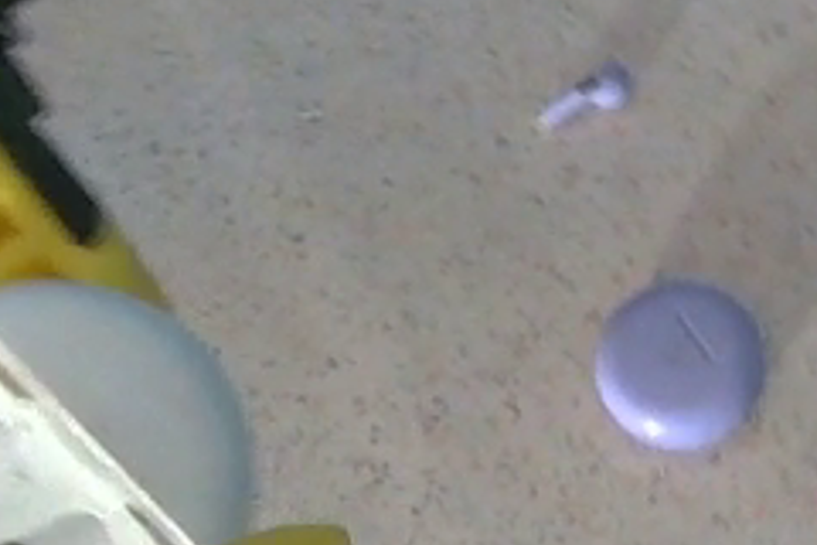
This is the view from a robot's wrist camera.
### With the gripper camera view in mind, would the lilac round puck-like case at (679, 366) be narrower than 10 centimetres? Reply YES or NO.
YES

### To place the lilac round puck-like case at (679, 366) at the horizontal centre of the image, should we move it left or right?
Left

